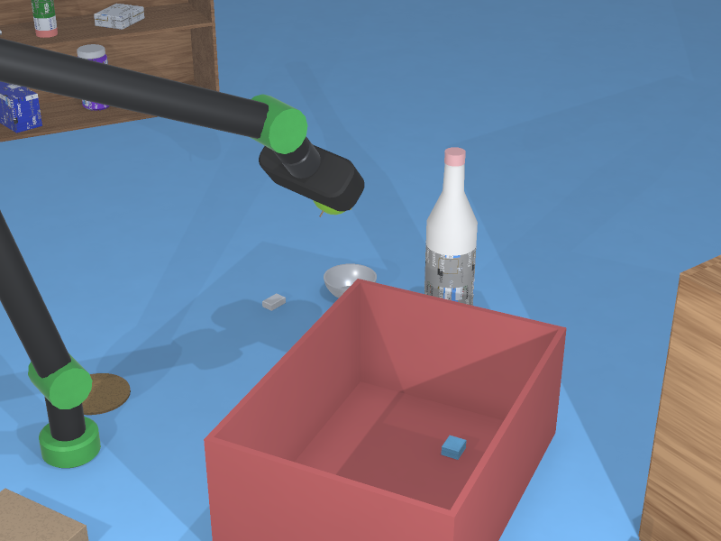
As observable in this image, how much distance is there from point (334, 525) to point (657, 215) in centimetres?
113.3

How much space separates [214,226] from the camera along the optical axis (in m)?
2.09

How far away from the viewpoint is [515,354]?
151.7 centimetres

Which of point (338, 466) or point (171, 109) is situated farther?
point (338, 466)

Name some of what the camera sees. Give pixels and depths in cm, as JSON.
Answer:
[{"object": "block", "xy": [453, 447], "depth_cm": 149.7}, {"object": "bottle", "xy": [451, 237], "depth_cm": 166.9}]

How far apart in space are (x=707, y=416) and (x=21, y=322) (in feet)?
2.64

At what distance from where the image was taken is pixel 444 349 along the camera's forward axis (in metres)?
1.56

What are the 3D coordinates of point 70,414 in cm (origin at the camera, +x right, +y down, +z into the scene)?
(-37.4, 18.6, 146.7)

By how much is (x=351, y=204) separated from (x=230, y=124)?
23.6cm

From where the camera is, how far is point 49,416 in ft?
4.83

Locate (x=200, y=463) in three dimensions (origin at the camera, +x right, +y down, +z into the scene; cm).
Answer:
(-21.1, 25.5, 149.8)

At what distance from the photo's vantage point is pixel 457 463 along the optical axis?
1.49 metres

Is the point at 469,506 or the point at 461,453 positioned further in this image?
the point at 461,453

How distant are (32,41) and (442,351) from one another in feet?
4.30

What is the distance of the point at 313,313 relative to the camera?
1.83 meters

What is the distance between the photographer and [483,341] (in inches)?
60.20

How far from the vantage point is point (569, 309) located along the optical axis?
1.84 metres

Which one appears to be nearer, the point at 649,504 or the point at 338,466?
the point at 649,504
